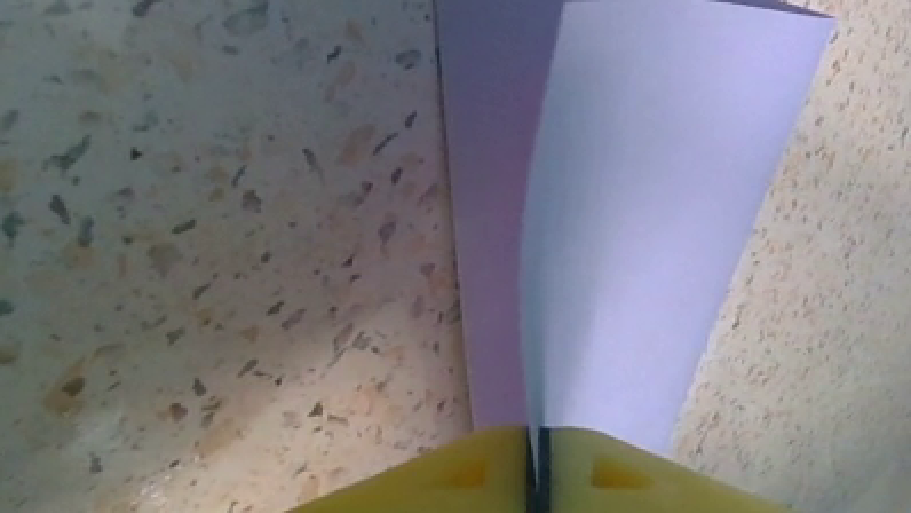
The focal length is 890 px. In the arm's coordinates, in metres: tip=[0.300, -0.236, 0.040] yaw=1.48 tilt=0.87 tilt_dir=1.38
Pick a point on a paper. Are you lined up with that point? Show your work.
Paper: pixel (626, 95)
Spot straight below the gripper: (354, 341)
Gap right in the picture ≈ 0.047 m
Gap up in the picture ≈ 0.018 m
Picture right, in the arm's axes = (cos(yaw), sin(yaw)) = (cos(1.48), sin(1.48)) = (0.091, 0.996)
Picture up, in the arm's axes = (-sin(yaw), cos(yaw)) = (-0.996, 0.091)
Move = gap right · picture right + gap up · picture up = 0.047 · (0.091, 0.996) + 0.018 · (-0.996, 0.091) = (-0.014, 0.048) m
New position = tip + move = (0.300, -0.236) + (-0.014, 0.048) = (0.286, -0.188) m
Distance to move = √((-0.014)² + 0.048²) = 0.050 m
Lined up (within 0.02 m)? 0.050 ≥ 0.02, so no
